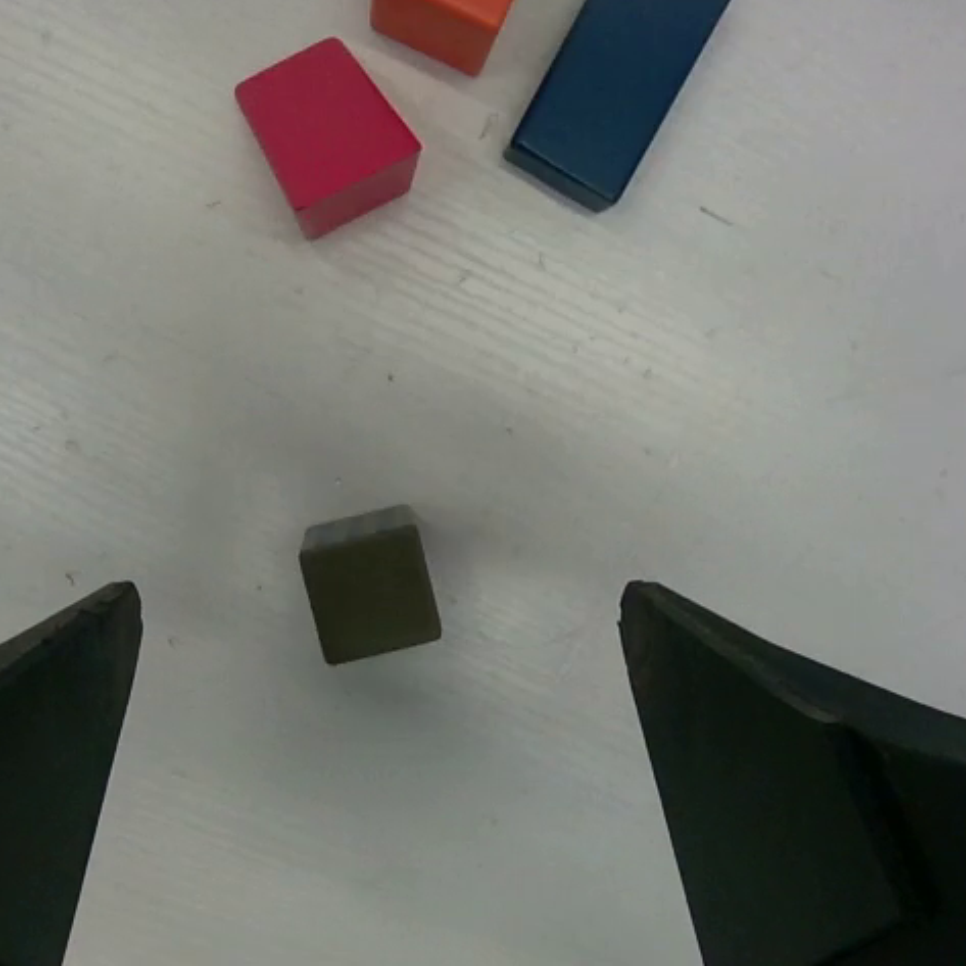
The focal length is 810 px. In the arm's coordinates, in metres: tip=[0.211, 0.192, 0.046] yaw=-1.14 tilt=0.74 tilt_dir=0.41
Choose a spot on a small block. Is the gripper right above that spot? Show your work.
Small block: pixel (342, 154)
Going straight down, the gripper lands at: (384, 545)
Offset right in the picture: about -0.009 m
Offset up in the picture: about 0.084 m
Picture right, in the arm's axes = (cos(yaw), sin(yaw)) = (cos(-1.14), sin(-1.14)) = (0.418, -0.909)
Picture up, in the arm's axes = (-sin(yaw), cos(yaw)) = (0.909, 0.418)
Move = offset right * picture right + offset up * picture up = -0.009 * (0.418, -0.909) + 0.084 * (0.909, 0.418) = (0.073, 0.043) m
Goal = tip + move = (0.211, 0.192) + (0.073, 0.043) = (0.284, 0.235) m
Distance to move = sqrt(0.073^2 + 0.043^2) = 0.085 m
Lined up (within 0.02 m)? 0.085 >= 0.02, so no
